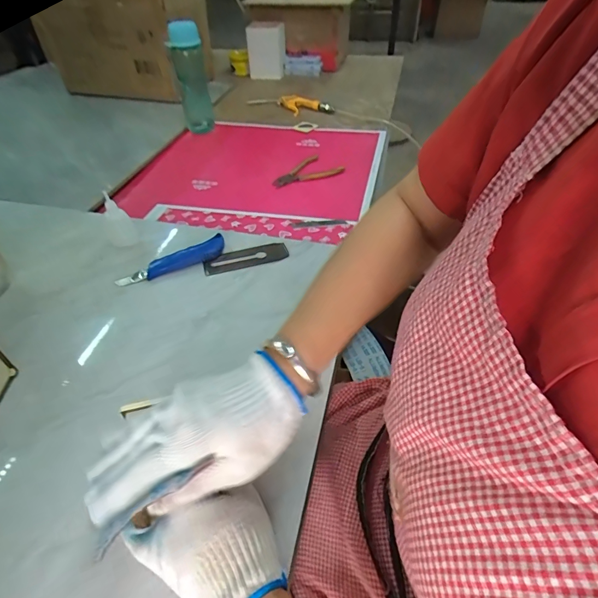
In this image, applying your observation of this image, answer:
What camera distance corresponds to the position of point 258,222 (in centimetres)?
70.7

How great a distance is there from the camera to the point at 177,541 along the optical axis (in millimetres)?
288

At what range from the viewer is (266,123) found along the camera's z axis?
1.021m

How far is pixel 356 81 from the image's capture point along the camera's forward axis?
1224 millimetres

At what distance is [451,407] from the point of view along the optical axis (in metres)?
0.179

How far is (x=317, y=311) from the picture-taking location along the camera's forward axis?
12.37 inches

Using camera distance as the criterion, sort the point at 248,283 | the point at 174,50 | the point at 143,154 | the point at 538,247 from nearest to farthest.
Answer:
the point at 538,247 < the point at 248,283 < the point at 174,50 < the point at 143,154

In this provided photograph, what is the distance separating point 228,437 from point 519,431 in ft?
0.585

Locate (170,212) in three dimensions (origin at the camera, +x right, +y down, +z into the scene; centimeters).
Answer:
(-24.8, -16.6, 74.3)

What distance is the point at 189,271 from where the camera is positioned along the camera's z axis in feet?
1.939

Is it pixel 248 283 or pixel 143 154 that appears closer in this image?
pixel 248 283

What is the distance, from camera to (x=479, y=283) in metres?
0.174

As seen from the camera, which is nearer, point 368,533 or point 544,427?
point 544,427

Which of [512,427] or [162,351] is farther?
[162,351]

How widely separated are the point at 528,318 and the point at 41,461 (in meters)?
0.451

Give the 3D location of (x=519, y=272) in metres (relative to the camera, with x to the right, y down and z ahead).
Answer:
(0.098, -0.012, 0.173)

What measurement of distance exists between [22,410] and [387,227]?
434 millimetres

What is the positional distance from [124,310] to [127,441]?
0.273 metres

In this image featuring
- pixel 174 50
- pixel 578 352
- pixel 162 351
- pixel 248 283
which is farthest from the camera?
pixel 174 50

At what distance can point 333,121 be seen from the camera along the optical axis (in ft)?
3.399

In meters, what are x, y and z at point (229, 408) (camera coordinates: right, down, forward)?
(-0.049, 0.077, 0.271)

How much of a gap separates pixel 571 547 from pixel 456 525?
4.6cm

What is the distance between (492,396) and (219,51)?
2.344 m
